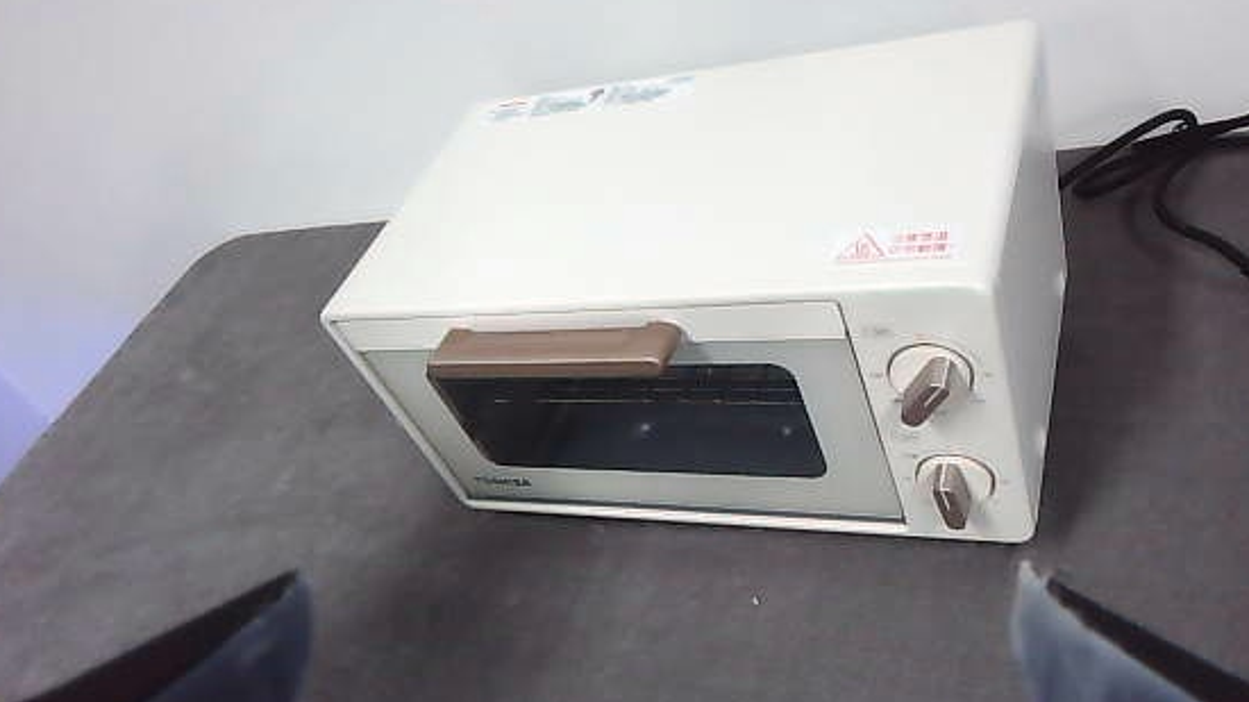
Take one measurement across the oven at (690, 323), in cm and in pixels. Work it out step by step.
Actual span ~ 26.6 cm
Edges: (678, 522), (707, 71)
Apparent span = sqrt((707 - 678)**2 + (522 - 71)**2) = 452 px
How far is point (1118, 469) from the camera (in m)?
0.57
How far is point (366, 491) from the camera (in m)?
0.77
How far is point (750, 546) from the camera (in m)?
0.61
